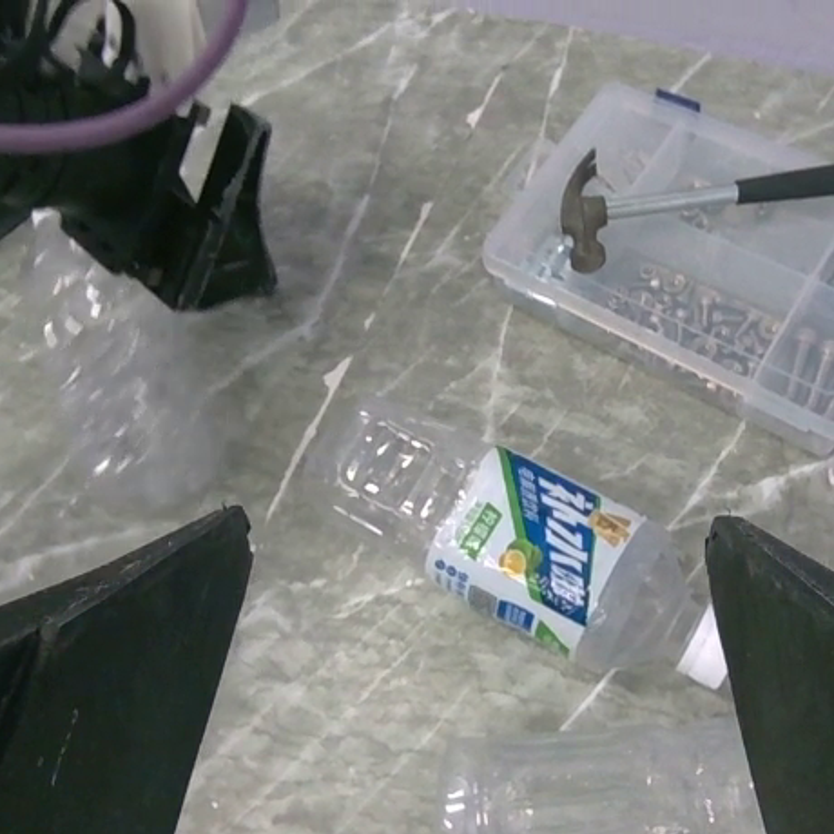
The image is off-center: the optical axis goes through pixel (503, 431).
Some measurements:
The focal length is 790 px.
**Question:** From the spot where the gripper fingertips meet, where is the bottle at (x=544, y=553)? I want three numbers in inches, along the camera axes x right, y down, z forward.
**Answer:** (0.9, 1.2, 6.5)

